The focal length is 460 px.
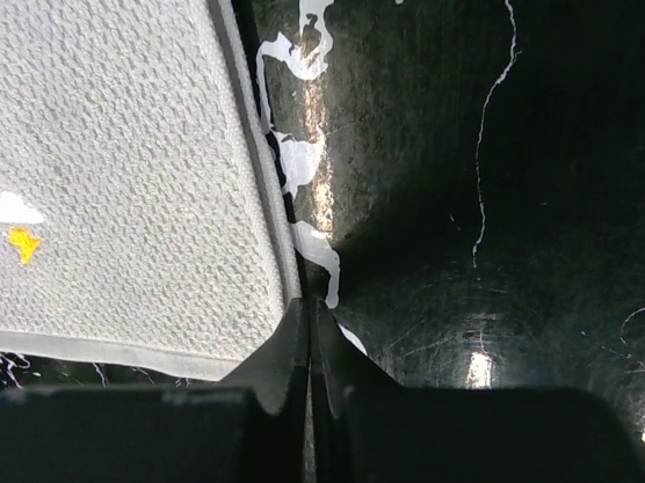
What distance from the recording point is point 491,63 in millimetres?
105

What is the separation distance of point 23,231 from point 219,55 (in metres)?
0.128

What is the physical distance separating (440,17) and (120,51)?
9.4 cm

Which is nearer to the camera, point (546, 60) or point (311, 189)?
point (546, 60)

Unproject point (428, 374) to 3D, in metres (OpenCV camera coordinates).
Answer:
(0.036, 0.045, 0.154)

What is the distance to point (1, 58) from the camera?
0.151 metres

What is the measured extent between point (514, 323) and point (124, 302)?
152mm

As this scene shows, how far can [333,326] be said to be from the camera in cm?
11.8

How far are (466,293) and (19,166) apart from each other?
0.171 meters

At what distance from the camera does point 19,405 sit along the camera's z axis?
3.3 centimetres

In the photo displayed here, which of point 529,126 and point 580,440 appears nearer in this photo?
point 580,440

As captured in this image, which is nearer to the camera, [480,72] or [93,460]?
[93,460]

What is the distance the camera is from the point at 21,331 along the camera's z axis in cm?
22.3

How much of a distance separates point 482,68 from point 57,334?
215mm

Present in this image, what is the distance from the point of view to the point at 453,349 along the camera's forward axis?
0.477 ft

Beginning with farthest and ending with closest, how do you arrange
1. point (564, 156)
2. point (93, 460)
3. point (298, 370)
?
point (564, 156) > point (298, 370) > point (93, 460)

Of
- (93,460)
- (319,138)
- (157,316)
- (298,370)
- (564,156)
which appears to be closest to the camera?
(93,460)

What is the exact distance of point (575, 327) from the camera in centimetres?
12.7

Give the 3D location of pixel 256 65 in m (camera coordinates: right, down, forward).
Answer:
(-0.018, -0.048, 0.125)

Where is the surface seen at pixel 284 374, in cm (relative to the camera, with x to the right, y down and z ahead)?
(-0.7, 2.5, 8.6)

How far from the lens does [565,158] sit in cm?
10.9

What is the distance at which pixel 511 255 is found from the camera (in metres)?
0.124

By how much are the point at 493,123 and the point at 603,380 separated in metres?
0.083
